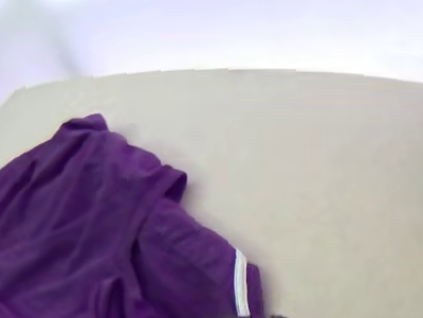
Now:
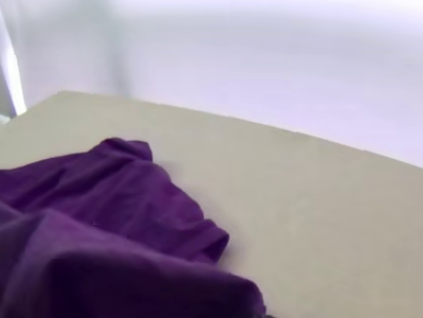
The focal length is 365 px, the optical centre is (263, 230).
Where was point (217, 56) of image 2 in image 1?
[149, 18]
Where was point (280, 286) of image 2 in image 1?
[237, 208]
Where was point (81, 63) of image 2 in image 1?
[29, 58]
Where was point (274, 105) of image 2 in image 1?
[212, 48]
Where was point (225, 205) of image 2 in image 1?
[180, 150]
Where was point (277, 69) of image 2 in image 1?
[206, 16]
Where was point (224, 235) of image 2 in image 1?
[182, 175]
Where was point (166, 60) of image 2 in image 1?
[105, 34]
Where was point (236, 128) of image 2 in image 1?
[180, 79]
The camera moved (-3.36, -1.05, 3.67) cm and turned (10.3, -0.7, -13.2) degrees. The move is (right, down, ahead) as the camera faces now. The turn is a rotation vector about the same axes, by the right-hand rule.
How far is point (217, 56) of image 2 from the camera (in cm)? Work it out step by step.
Same point in image 1: (149, 18)
Lens distortion: too large to triangulate
Estimated depth ~ 51.9 cm
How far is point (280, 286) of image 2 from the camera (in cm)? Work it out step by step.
Same point in image 1: (237, 208)
Lens distortion: small
Corrected for the turn = (237, 208) rotated by (-10.3, 0.7, 13.2) degrees = (240, 268)
Shift in x = 240 - 280 = -40 px
Pixels from centre = 240 - 263 = -23 px
Depth = (focal length * move right - pixels from centre * move ahead) / shift = (365 * (-3.36) - (-23) * 3.67) / (-40) = (-1226.4 - (-84.41)) / (-40) = -1141.99 / (-40) = 28.5 cm
